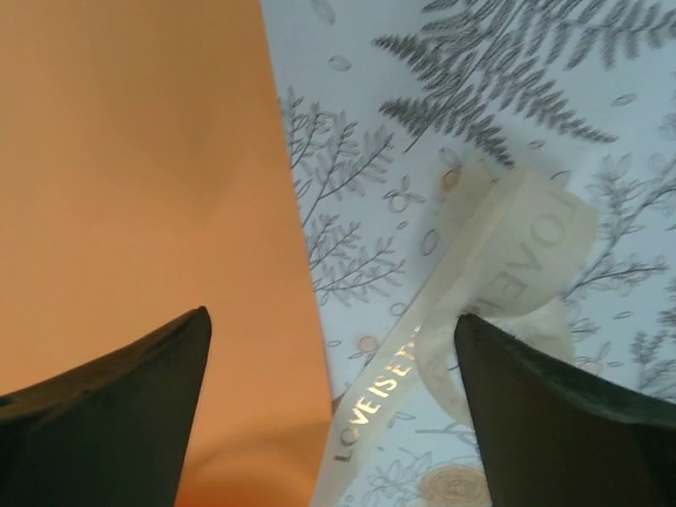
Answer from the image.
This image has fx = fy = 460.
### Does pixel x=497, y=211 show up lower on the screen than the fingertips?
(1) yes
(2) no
2

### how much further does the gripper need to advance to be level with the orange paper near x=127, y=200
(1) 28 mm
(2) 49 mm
2

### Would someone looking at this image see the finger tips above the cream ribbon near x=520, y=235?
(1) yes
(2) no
2

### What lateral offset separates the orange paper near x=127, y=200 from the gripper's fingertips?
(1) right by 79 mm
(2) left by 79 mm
2

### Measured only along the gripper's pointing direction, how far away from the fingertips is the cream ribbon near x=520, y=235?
7 mm

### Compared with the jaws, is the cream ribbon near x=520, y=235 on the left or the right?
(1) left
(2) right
2

